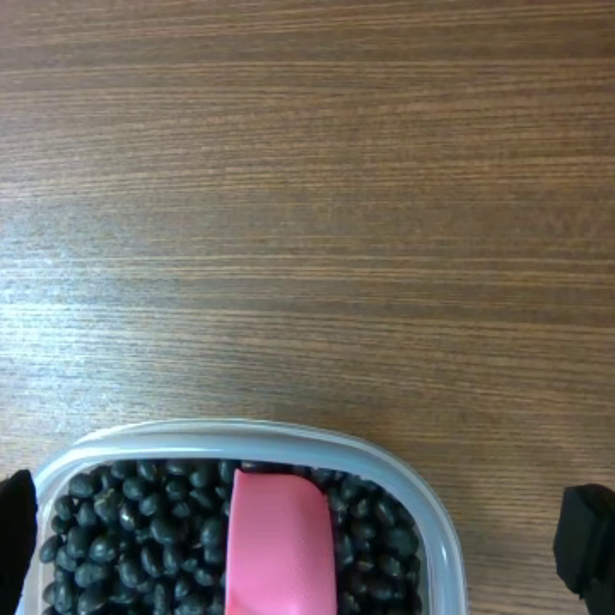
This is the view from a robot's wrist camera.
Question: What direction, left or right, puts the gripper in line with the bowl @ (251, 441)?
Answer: left

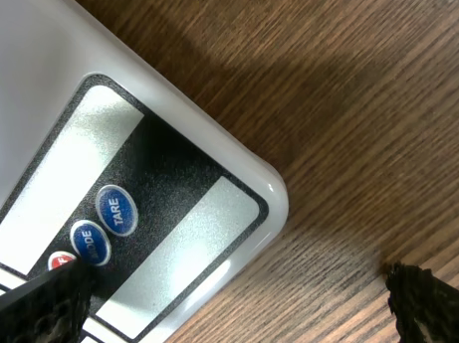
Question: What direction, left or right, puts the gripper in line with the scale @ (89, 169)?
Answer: left

